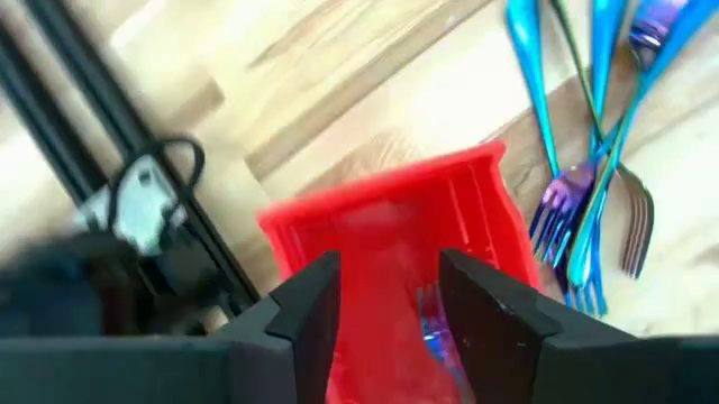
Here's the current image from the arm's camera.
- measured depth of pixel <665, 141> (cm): 22
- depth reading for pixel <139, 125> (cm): 27
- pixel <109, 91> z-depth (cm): 26
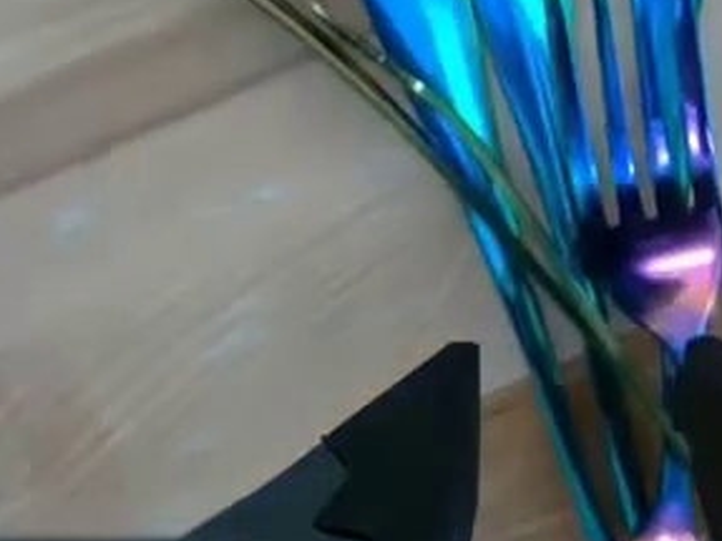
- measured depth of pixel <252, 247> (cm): 16
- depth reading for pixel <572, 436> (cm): 15
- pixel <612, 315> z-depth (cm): 15
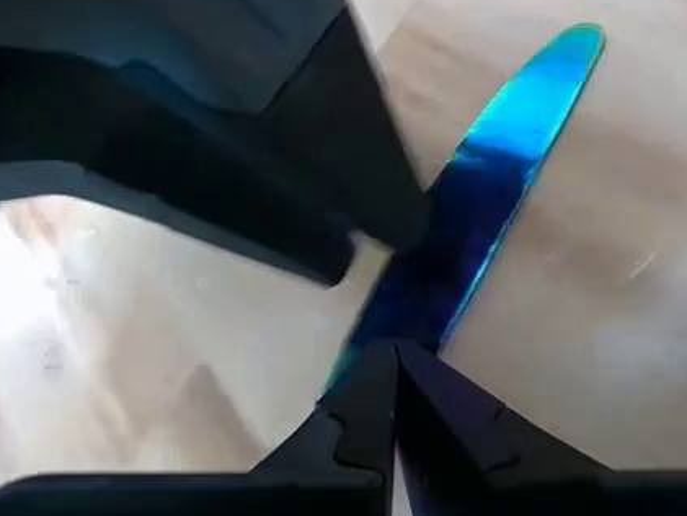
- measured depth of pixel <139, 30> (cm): 6
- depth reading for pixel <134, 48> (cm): 6
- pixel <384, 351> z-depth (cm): 10
